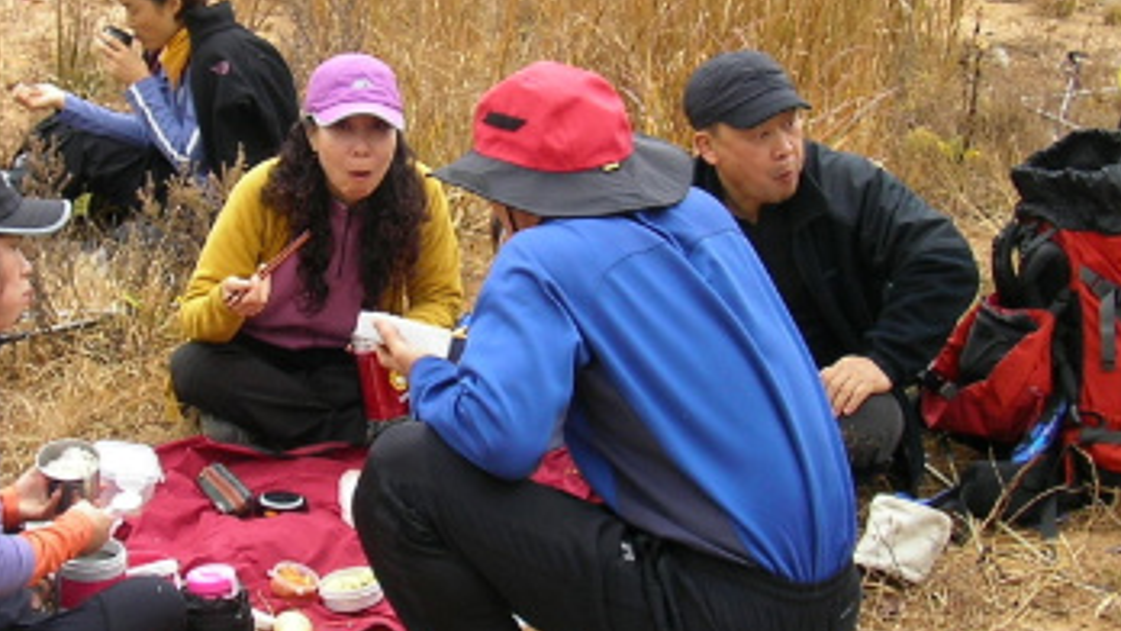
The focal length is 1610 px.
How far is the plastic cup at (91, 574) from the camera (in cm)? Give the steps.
Opposite edges: (55, 593), (126, 551)
True size ≈ 14.8 cm
Size in pixels = √((126 − 55)² + (593 − 551)²) = 82 px
Distance from the camera = focal length × true size ÷ size in pixels = 1610 × 14.8 ÷ 82 = 290.6 cm
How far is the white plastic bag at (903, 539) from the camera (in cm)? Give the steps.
Opposite edges: (865, 516), (951, 543)
True size ≈ 18.2 cm
Size in pixels = √((951 − 865)² + (543 − 516)²) = 90 px
Distance from the camera = focal length × true size ÷ size in pixels = 1610 × 18.2 ÷ 90 = 325.6 cm
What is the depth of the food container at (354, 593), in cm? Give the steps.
Opposite edges: (317, 590), (382, 590)
True size ≈ 12.9 cm
Size in pixels = 382 − 317 = 65 px
Distance from the camera = focal length × true size ÷ size in pixels = 1610 × 12.9 ÷ 65 = 319.5 cm
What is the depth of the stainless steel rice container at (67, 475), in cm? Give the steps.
Opposite edges: (58, 439), (85, 501)
True size ≈ 11.9 cm
Size in pixels = √((85 − 58)² + (501 − 439)²) = 68 px
Distance from the camera = focal length × true size ÷ size in pixels = 1610 × 11.9 ÷ 68 = 281.8 cm
